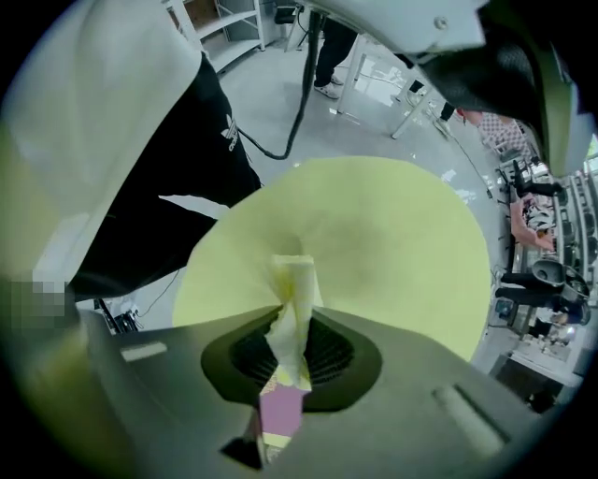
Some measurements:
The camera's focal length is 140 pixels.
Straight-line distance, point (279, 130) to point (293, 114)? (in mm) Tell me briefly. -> roughly 221 millimetres
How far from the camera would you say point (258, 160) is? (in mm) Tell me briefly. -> Somewhere near 863 millimetres.
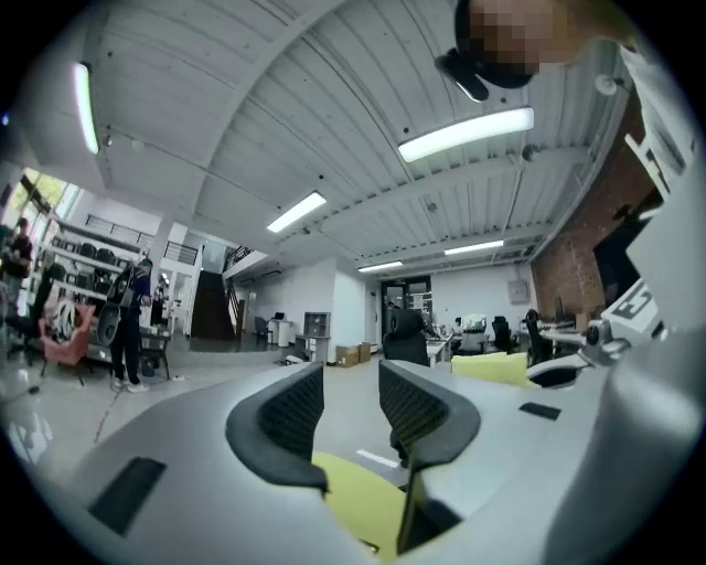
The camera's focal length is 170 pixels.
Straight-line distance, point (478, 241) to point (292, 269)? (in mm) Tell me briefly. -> roughly 4946 millimetres
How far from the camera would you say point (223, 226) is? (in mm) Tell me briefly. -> Somewhere near 2804 millimetres.
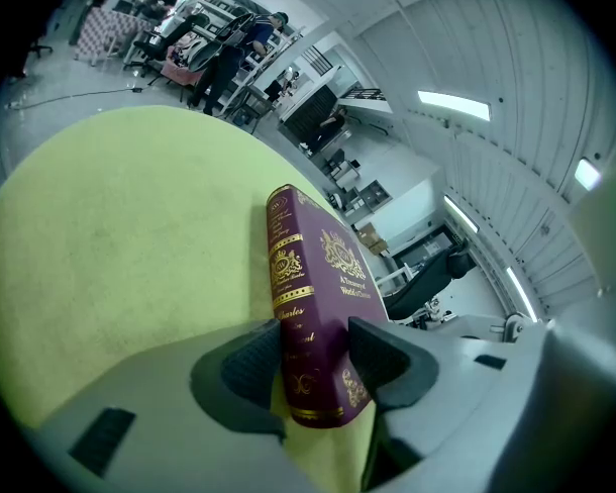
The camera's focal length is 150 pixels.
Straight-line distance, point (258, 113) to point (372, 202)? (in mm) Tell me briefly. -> roughly 3219 millimetres
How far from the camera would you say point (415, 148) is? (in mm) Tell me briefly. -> Somewhere near 3020 millimetres.
